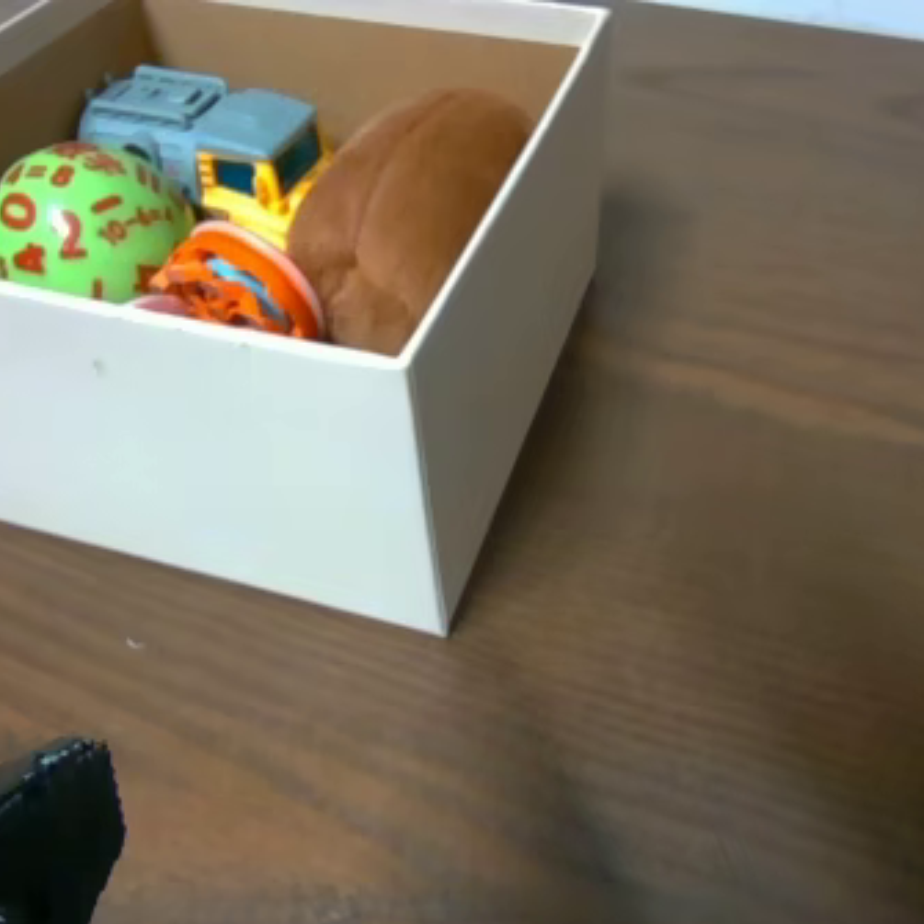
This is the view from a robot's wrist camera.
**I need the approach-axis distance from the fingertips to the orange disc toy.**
~18.9 centimetres.

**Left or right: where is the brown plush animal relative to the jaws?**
Left.

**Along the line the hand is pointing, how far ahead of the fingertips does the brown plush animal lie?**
~20.0 centimetres.

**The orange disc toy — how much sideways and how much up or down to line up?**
Left 8.5 centimetres / up 1.7 centimetres.

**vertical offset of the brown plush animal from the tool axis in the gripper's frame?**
Up 4.1 centimetres.

